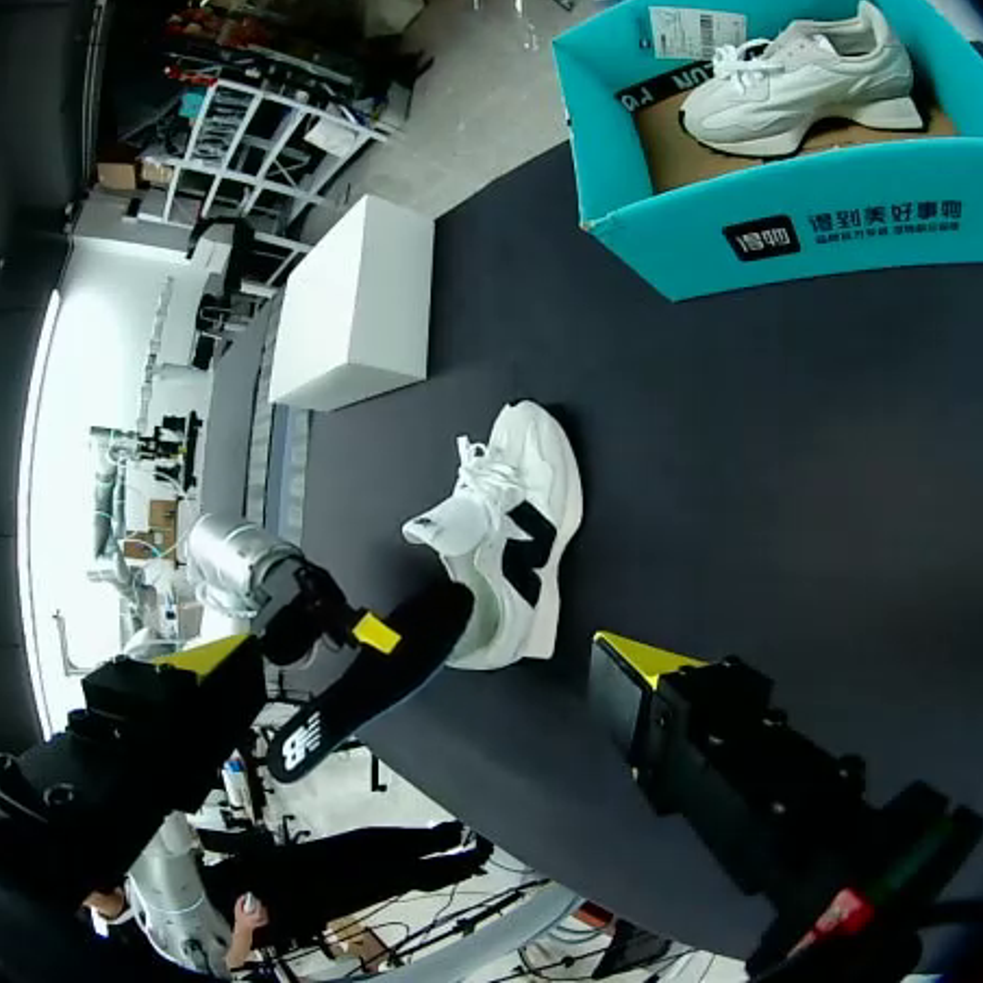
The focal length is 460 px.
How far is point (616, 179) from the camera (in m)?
0.327
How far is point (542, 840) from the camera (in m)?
0.425
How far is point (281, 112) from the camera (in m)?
2.890
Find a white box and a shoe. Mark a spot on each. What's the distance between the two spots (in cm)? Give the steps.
White box: at (355, 318), depth ~ 62.8 cm
Shoe: at (505, 527), depth ~ 44.1 cm
Difference across the image ~ 33.0 cm
Depth difference = 62.8 - 44.1 = 18.7 cm
Distance = sqrt(difference across the image**2 + depth difference**2) = sqrt(33.0**2 + 18.7**2) = 37.9 cm
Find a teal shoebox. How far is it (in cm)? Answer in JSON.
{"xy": [723, 233], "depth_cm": 25.2}
